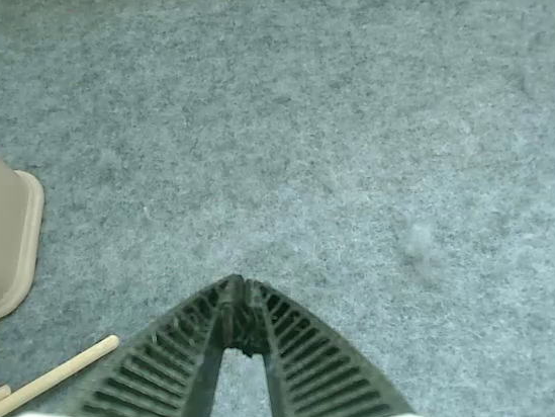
Prompt: Give the depth of the spot at pixel (344,195) relative to the camera.
Response: 20.8 cm

Prompt: Determine the distance from the spot at pixel (344,195) to the spot at pixel (49,254).
Response: 13.6 cm

Prompt: What is the distance between the camera and the spot at pixel (379,120)?
Response: 22.4 cm

Prompt: How far away from the viewer does the spot at pixel (297,205) sit?
Response: 20.7 cm

Prompt: How much further from the camera does the spot at pixel (388,97) appear to be than the spot at pixel (204,274)?
Response: 3.3 cm

Prompt: So how far away from us is the spot at pixel (156,197) in this picture?
Response: 21.4 cm

